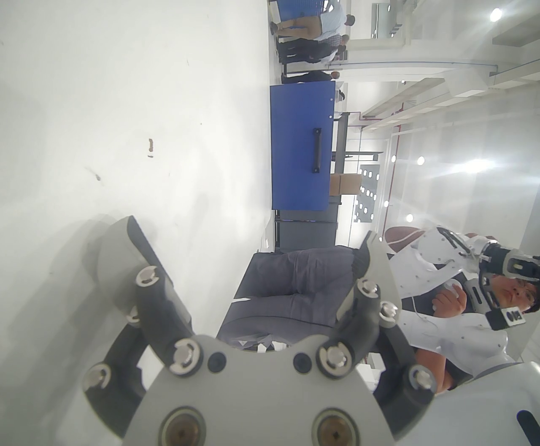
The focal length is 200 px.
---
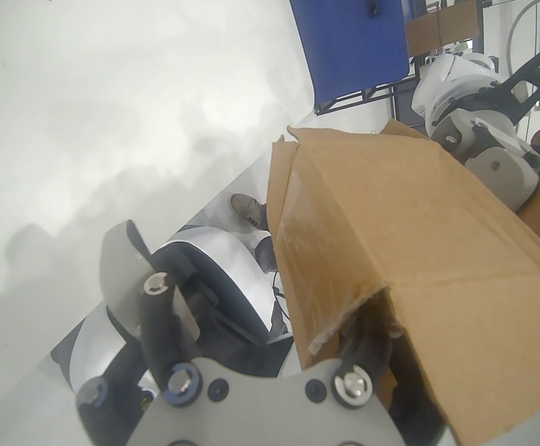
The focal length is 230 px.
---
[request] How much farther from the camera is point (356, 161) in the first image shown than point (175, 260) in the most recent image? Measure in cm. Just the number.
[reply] 556.7
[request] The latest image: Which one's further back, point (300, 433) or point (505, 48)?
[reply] point (505, 48)
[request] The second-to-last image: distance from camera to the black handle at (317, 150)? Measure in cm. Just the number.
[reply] 63.3
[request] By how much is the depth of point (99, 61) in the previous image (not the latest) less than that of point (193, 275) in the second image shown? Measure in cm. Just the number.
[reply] 61.1
